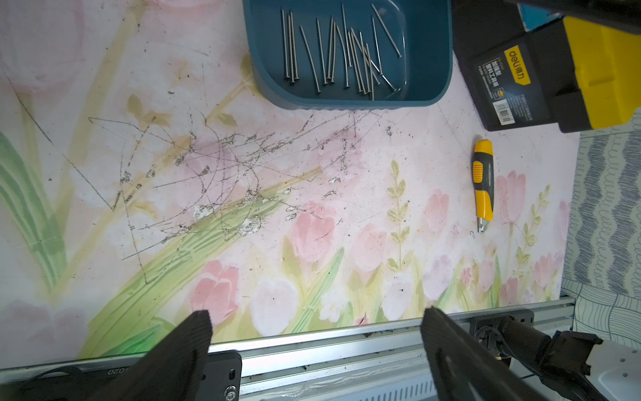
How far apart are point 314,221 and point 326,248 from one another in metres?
0.039

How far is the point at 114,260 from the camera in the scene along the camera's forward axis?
213 millimetres

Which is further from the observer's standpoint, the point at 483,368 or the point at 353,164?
the point at 353,164

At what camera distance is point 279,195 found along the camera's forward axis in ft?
0.888

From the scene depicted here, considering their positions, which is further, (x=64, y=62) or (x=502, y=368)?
(x=64, y=62)

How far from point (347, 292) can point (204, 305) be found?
0.181 m

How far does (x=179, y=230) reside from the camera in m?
0.233

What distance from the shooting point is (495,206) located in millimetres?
434

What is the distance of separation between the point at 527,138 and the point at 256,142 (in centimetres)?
54.9

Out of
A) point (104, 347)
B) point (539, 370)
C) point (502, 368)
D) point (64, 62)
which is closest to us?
point (502, 368)

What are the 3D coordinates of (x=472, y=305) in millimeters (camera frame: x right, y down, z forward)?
(296, 195, 424)

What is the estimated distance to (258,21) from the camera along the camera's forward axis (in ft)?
0.803

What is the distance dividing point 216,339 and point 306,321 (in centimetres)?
10.9

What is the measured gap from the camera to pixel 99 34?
20.0 centimetres

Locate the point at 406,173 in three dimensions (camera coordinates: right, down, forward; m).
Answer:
(0.138, -0.031, 0.345)

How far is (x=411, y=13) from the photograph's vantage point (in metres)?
0.307

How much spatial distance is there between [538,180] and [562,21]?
0.352m

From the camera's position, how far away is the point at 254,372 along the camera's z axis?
27.0 centimetres

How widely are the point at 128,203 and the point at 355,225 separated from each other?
257mm

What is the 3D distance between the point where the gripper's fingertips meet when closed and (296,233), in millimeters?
188

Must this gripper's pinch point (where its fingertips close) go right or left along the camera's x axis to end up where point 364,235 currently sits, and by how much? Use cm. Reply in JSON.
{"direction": "right", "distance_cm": 6.9}

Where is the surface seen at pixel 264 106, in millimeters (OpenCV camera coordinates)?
(-59, -96, 258)

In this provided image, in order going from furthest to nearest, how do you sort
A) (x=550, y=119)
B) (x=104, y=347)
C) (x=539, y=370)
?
(x=539, y=370), (x=550, y=119), (x=104, y=347)

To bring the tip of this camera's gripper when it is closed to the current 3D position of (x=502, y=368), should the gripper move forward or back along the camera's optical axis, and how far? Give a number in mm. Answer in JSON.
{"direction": "back", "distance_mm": 31}

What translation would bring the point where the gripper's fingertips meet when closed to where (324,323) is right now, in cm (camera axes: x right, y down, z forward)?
(1.1, 11.2, 20.9)

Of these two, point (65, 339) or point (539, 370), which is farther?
point (539, 370)

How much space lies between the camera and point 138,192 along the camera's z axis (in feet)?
0.714
